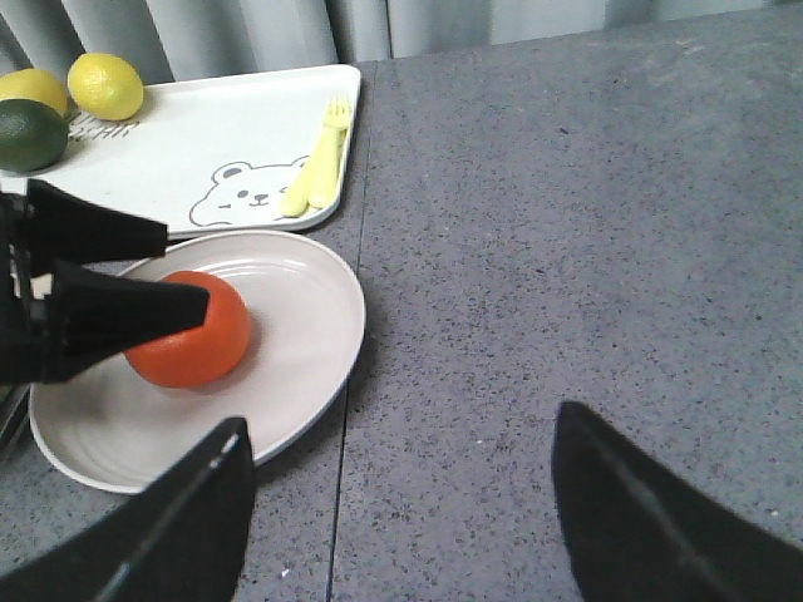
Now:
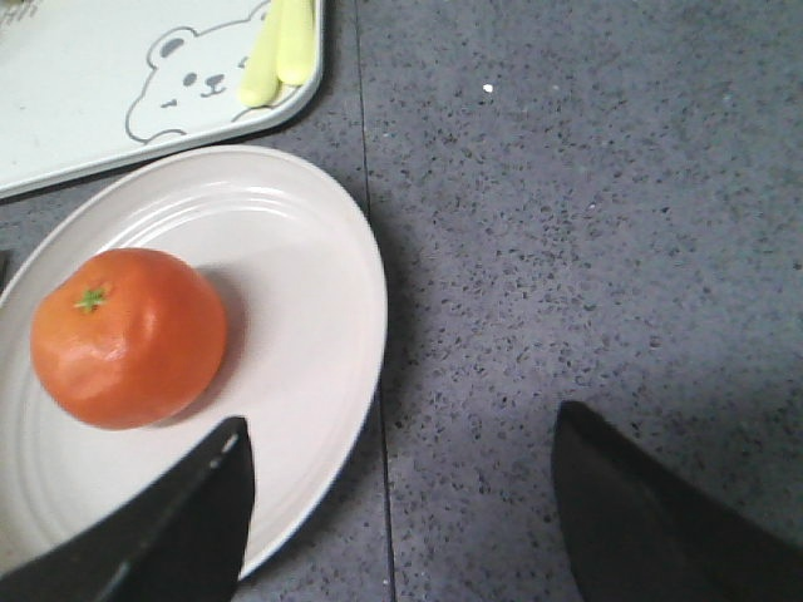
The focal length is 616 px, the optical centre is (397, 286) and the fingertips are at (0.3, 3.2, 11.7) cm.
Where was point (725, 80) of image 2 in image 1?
[590, 244]
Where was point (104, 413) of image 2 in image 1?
[159, 375]
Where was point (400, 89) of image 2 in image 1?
[389, 221]
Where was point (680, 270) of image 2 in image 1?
[547, 340]
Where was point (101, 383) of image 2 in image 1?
[160, 358]
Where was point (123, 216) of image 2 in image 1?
[184, 265]
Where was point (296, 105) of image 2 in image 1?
[319, 218]
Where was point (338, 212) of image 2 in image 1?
[338, 281]
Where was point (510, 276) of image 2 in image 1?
[444, 333]
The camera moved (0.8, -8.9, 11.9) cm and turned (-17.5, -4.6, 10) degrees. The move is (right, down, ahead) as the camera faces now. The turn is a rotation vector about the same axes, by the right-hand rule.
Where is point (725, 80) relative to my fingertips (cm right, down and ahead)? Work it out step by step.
Same point in image 1: (590, 244)
Lens distortion: small
With the camera's turn undone = (590, 244) rotated by (17.5, 4.6, -10) degrees = (635, -2)
Shift in x = 635 - 725 = -90 px
Pixels from centre = 635 - 397 = 238 px
Depth = (focal length · move right - pixels from centre · move ahead) / shift = (616 · 0.8 - 238 · 11.9) / (-90) = (492.8 - 2832.2) / (-90) = -2339.4 / (-90) = 26.0 cm
Right of the camera ≈ 13.7 cm
Down from the camera ≈ -8.6 cm
From the fingertips = (right, down, depth) - fingertips = (13.7, -8.6, 26.0) - (0.3, 3.2, 11.7) = (13.4, -11.8, 14.3) cm
Between the fingers? no
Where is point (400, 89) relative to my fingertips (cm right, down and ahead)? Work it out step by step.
Same point in image 1: (389, 221)
Lens distortion: small
With the camera's turn undone = (389, 221) rotated by (17.5, 4.6, -10) degrees = (410, 17)
Shift in y = 17 - 89 = -72 px
Pixels from centre = 17 - 286 = -269 px
Depth = (focal length · move down - pixels from centre · move ahead) / shift = (616 · (-8.9) - (-269) · 11.9) / (-72) = (-5482.4 - (-3201.1)) / (-72) = -2281.3 / (-72) = 31.7 cm
Right of the camera = (x - centre x) · depth / focal length = (400 - 397) · 31.7 / 616 = 0.2 cm
Down from the camera = (y - centre y) · depth / focal length = (89 - 286) · 31.7 / 616 = -10.1 cm
From the fingertips = (right, down, depth) - fingertips = (0.2, -10.1, 31.7) - (0.3, 3.2, 11.7) = (-0.1, -13.3, 20.0) cm
Between the fingers? no
